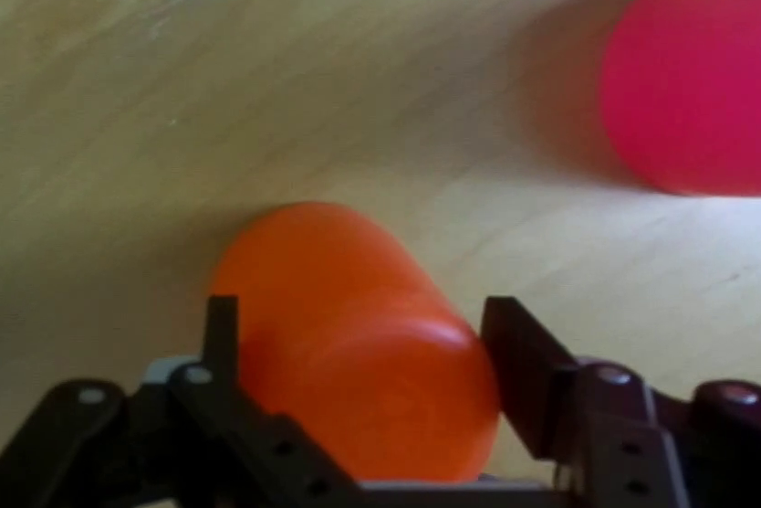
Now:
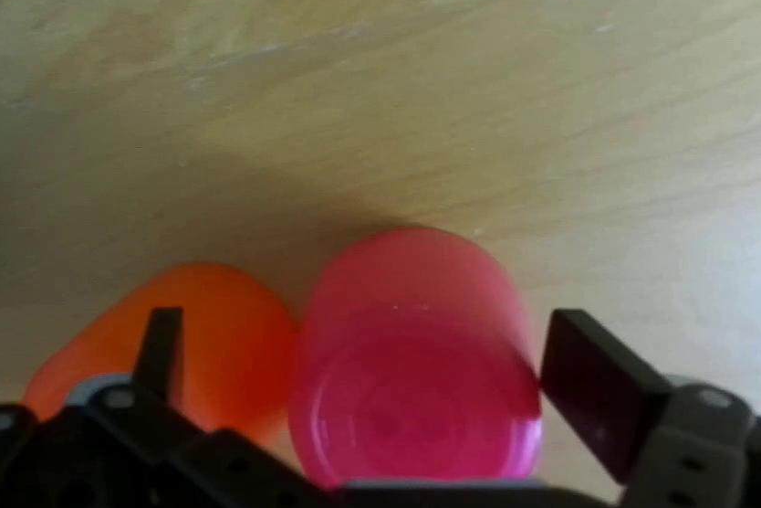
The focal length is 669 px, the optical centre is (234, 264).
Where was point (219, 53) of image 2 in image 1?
out of view
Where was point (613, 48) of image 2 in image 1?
out of view
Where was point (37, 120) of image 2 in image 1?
out of view
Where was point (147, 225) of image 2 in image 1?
[154, 204]
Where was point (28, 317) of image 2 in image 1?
[50, 357]
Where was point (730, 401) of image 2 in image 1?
on the gripper
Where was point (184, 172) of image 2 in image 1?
[177, 131]
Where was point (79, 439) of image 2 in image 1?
on the gripper
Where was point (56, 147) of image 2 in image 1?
[16, 156]
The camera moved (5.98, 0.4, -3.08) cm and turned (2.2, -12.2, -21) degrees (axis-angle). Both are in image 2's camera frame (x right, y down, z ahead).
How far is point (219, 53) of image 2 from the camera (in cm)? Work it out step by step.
Same point in image 1: out of view, so can't triangulate
Estimated depth ≈ 23.5 cm
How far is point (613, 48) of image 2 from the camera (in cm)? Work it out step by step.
Same point in image 1: out of view, so can't triangulate
Estimated depth ≈ 20.4 cm
